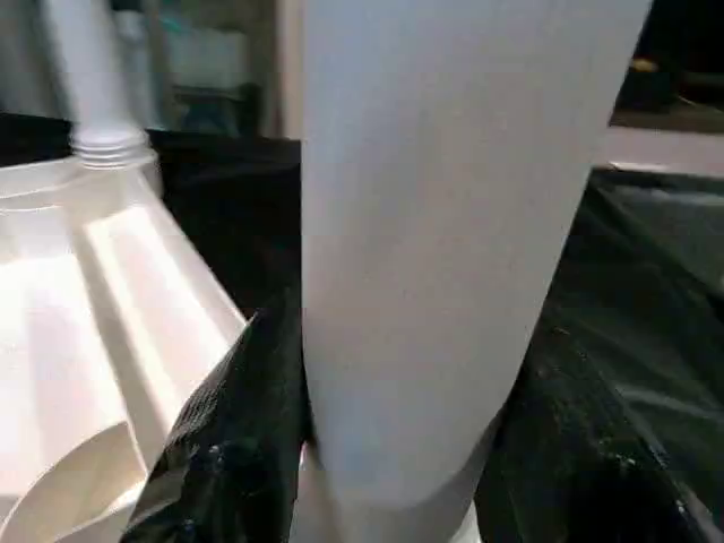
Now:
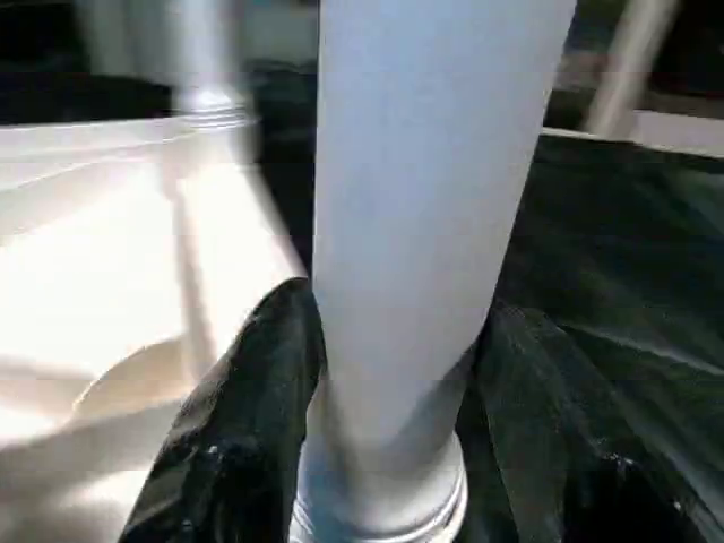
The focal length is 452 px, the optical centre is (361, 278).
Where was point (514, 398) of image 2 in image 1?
on the gripper
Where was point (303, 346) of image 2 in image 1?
on the gripper
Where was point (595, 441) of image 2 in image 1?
on the gripper
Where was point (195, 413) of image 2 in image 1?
on the gripper
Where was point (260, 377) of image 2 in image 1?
on the gripper
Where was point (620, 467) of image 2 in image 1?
on the gripper
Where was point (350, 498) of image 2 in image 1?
out of view
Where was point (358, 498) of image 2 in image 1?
out of view
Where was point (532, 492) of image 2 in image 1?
on the gripper
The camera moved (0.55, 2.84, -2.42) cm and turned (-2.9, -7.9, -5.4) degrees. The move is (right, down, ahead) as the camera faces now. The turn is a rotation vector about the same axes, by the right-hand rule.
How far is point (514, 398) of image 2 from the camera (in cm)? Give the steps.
In image 1: it moves with the camera, so can't triangulate
Depth ≈ 8.4 cm
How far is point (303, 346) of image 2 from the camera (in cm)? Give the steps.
In image 1: it moves with the camera, so can't triangulate
Depth ≈ 8.2 cm
